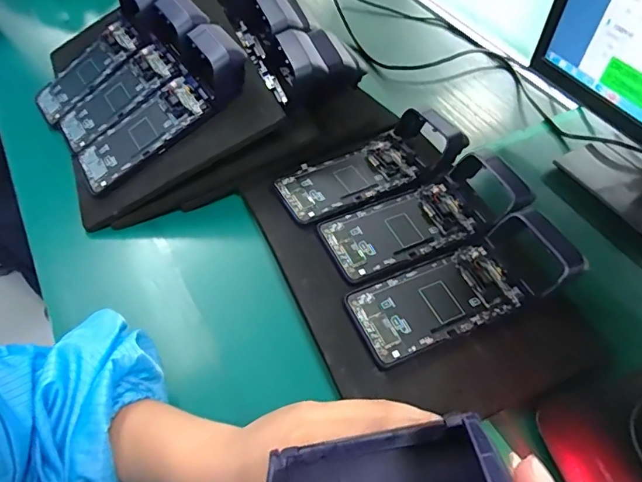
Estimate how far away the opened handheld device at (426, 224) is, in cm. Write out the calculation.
Endpoints: (336, 263), (518, 176)
Actual span ≈ 21.1 cm
Span in the image = √((518 - 336)² + (263 - 176)²) = 202 px
Focal length ≈ 460 px
Depth = focal length · actual span / span in the image = 460 · 21.1 / 202 = 48.0 cm
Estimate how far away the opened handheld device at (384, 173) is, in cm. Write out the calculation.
Endpoints: (290, 213), (455, 125)
Actual span ≈ 21.3 cm
Span in the image = √((455 - 290)² + (213 - 125)²) = 187 px
Depth = focal length · actual span / span in the image = 460 · 21.3 / 187 = 52.4 cm
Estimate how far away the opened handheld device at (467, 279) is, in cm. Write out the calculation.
Endpoints: (362, 336), (563, 237)
Actual span ≈ 21.2 cm
Span in the image = √((563 - 362)² + (336 - 237)²) = 224 px
Depth = focal length · actual span / span in the image = 460 · 21.2 / 224 = 43.5 cm
